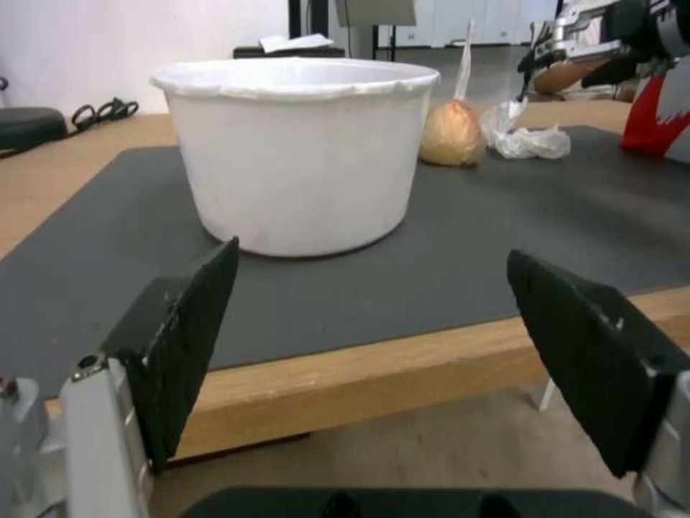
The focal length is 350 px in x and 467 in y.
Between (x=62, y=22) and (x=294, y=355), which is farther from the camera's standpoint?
(x=62, y=22)

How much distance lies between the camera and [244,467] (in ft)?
3.39

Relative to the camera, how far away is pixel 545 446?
1094mm

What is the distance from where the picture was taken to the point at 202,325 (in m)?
0.10

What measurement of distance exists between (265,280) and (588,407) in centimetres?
18.4

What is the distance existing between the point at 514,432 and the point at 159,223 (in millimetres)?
1186

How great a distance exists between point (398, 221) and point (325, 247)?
0.239ft

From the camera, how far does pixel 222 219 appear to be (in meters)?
0.25

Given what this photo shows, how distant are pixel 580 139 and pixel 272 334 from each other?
0.58 meters

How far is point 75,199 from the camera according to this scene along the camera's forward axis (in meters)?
0.33

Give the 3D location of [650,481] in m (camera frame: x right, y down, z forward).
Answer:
(0.068, 0.037, 0.077)

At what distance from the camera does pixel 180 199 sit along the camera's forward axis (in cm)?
33.3

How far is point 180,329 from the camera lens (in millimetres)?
90

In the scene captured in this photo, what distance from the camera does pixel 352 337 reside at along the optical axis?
0.638ft

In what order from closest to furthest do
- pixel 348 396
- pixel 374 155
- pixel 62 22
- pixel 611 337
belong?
1. pixel 611 337
2. pixel 348 396
3. pixel 374 155
4. pixel 62 22

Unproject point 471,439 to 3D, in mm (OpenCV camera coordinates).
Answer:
(402, 428, 1105)

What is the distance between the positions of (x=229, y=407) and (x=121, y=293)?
0.10 metres

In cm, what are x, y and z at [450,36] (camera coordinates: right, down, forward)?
(86.5, -137.7, 284.6)

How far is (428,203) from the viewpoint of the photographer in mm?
336

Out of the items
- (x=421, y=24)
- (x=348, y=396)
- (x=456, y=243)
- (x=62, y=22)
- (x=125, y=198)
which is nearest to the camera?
(x=348, y=396)

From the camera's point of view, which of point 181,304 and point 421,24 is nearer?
point 181,304

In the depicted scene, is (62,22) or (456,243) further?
(62,22)

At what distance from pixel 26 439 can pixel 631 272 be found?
1.047 ft
